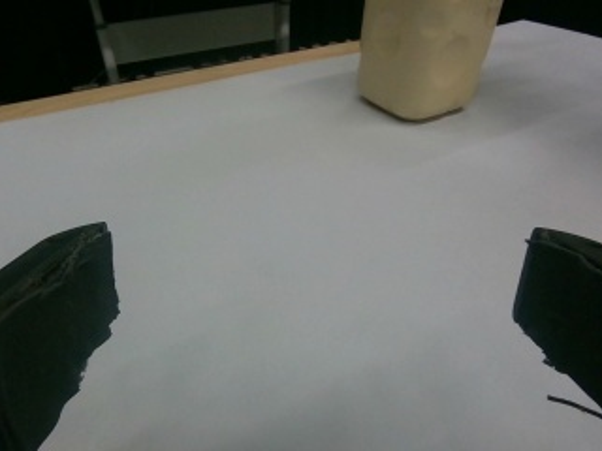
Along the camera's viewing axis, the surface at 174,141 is 31.3 centimetres out.
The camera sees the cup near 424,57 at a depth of 30.9 centimetres.
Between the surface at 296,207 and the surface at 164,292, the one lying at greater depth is the surface at 296,207.
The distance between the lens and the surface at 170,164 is 28.8 centimetres.
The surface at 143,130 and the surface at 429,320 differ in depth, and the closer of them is the surface at 429,320.
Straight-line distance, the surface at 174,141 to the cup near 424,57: 20.0 centimetres.
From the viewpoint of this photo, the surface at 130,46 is 154.2 centimetres away.
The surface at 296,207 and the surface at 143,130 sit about 16.0 centimetres from each other.
